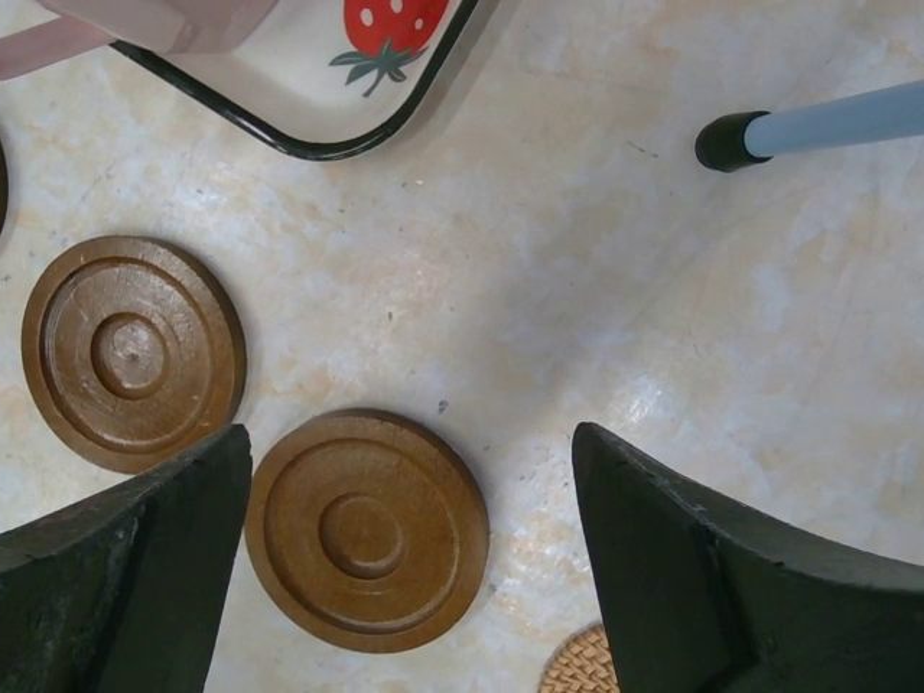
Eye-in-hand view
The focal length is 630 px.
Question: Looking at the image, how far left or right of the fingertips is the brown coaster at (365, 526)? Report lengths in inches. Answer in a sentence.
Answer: The lateral shift required before the jaws line up with the brown coaster at (365, 526) is 0.9 in left.

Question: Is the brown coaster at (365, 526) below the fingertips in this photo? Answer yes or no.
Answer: Yes.

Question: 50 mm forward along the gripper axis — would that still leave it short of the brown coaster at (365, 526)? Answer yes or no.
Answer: No.

